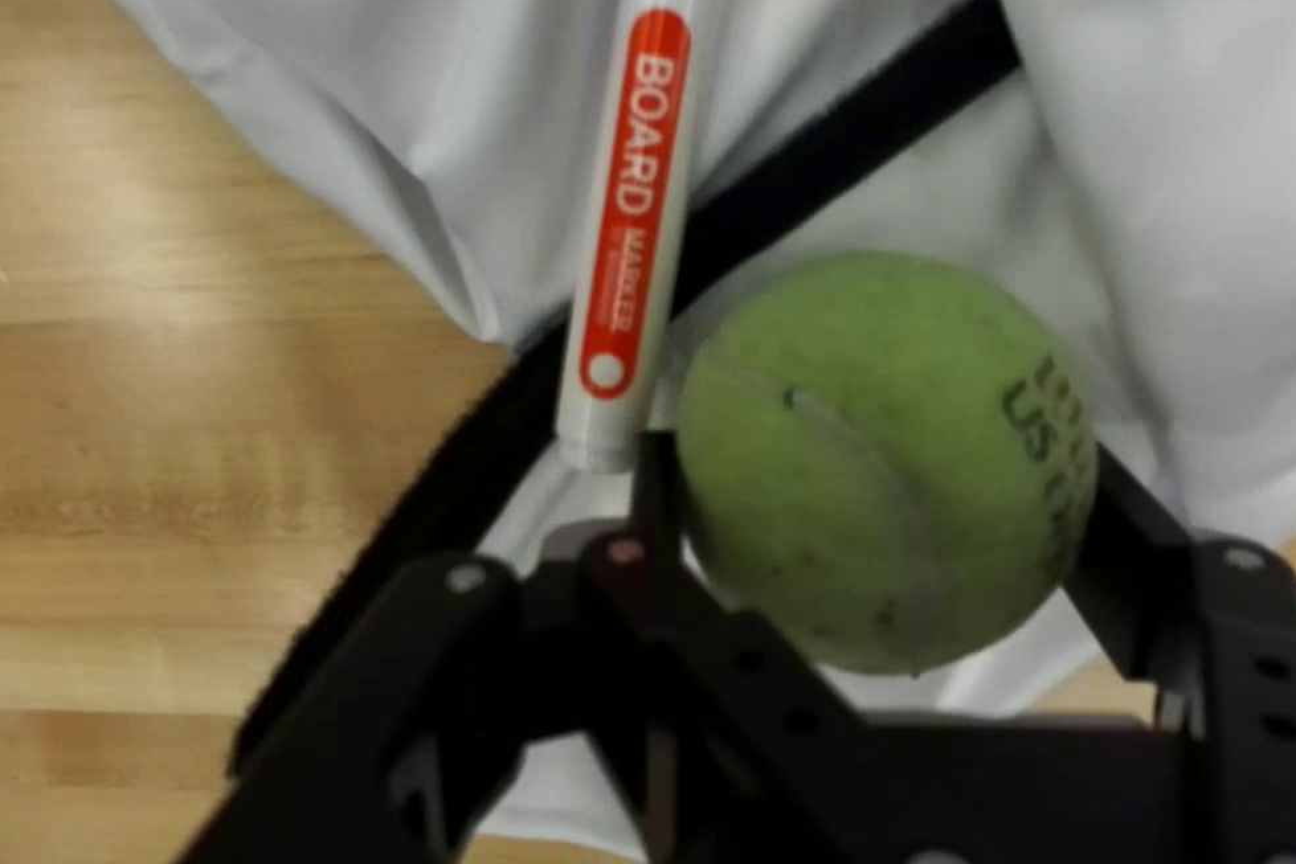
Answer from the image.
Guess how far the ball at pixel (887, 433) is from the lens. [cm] 12.3 cm.
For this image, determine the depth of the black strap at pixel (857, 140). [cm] 15.4 cm.
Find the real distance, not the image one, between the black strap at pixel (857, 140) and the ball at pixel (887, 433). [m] 0.055 m.
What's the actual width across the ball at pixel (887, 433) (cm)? 5.7 cm.
